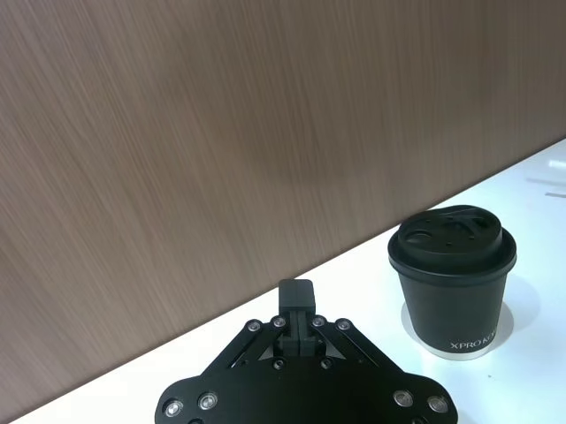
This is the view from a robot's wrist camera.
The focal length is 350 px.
the cup length:
0.112 meters.
the cup breadth:
0.080 meters.
depth reading for the cup:
0.231 meters.
